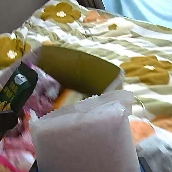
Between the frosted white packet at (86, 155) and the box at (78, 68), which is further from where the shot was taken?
box

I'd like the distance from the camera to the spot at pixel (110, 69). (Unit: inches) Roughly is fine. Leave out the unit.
13

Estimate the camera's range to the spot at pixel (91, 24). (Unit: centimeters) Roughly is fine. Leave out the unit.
112

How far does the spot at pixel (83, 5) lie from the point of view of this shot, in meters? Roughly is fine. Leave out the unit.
1.43

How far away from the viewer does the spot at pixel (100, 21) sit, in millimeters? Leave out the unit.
1126

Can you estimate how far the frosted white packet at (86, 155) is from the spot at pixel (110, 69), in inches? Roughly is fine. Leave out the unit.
10

